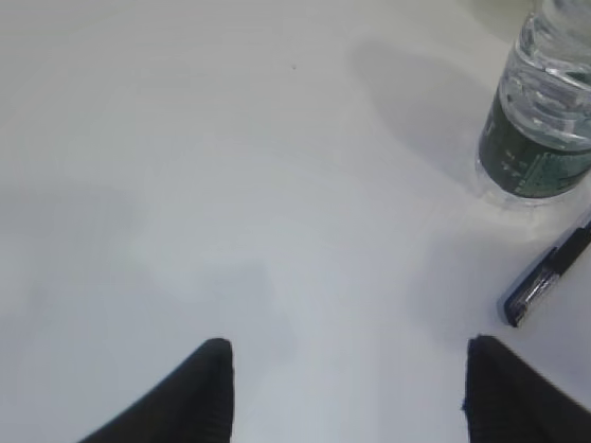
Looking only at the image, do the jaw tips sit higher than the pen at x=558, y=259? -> No.
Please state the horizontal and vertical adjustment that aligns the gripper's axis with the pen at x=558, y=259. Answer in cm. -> 11.8 cm to the right, then 4.3 cm down.
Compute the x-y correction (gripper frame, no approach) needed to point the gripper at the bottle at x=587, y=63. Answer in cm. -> 8.6 cm to the right, then 6.3 cm up.
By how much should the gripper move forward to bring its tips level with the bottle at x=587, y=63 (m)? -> 0.098 m.
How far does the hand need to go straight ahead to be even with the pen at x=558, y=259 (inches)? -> 6.6 in.
